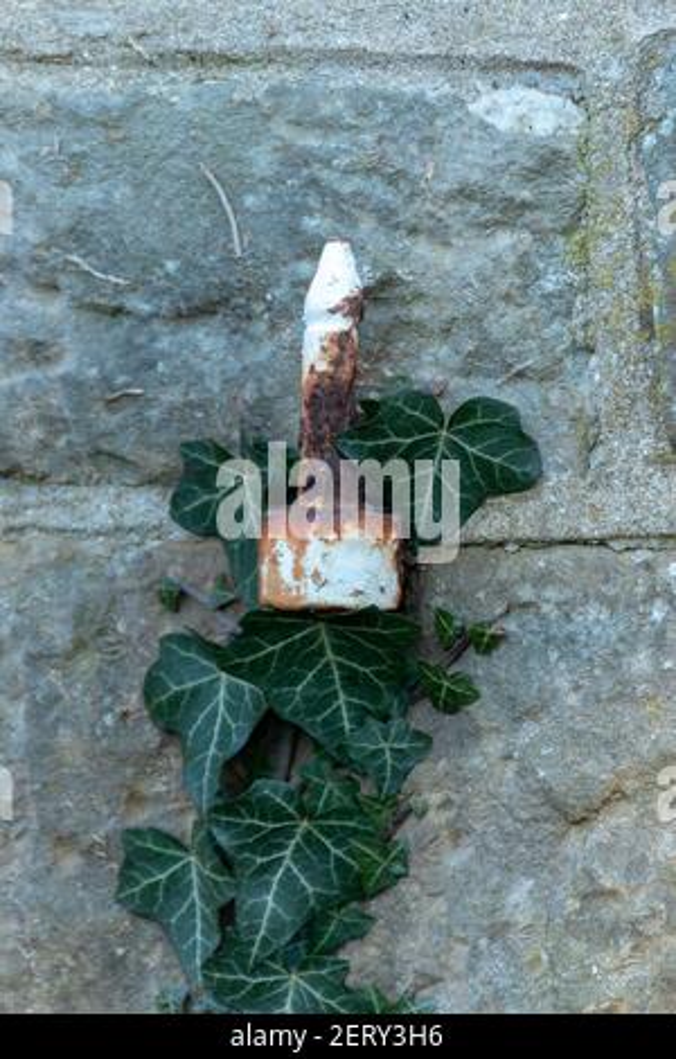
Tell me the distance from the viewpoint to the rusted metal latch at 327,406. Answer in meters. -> Roughly 0.923 meters from the viewpoint.
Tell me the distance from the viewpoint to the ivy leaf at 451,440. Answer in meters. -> Roughly 0.953 meters from the viewpoint.
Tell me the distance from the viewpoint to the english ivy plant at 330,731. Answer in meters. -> Roughly 0.941 meters from the viewpoint.
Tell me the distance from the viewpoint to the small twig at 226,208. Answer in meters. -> Roughly 0.970 meters from the viewpoint.
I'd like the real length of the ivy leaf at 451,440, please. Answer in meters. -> around 0.068 meters
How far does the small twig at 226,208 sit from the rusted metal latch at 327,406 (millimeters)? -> It's about 95 millimeters.
